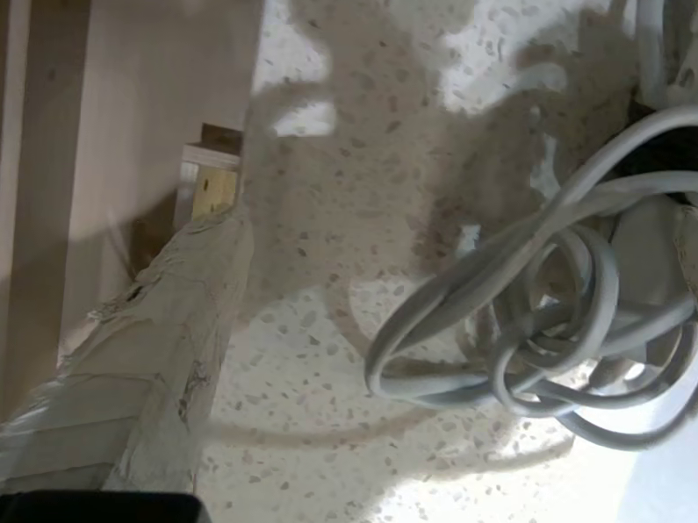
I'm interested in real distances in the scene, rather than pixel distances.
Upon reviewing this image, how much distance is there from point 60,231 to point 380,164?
2.136ft

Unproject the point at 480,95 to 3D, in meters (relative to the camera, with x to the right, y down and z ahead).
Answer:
(0.045, -0.056, 0.188)

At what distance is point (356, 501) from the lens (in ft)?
0.73

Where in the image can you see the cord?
[559,325]

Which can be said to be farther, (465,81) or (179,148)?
(179,148)

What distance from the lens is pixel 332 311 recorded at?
0.674 feet

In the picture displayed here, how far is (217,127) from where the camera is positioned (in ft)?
2.40

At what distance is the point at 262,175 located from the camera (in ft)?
0.64

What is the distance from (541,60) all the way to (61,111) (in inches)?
25.08

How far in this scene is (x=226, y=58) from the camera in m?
0.71

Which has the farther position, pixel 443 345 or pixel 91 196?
pixel 91 196

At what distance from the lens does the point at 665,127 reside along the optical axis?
5.90 inches

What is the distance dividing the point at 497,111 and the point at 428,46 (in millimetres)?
32

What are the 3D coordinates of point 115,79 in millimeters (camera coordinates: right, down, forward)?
(-278, -220, 729)

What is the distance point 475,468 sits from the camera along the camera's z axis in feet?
0.71

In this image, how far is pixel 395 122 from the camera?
0.625 ft

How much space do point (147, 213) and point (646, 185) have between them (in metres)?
0.70
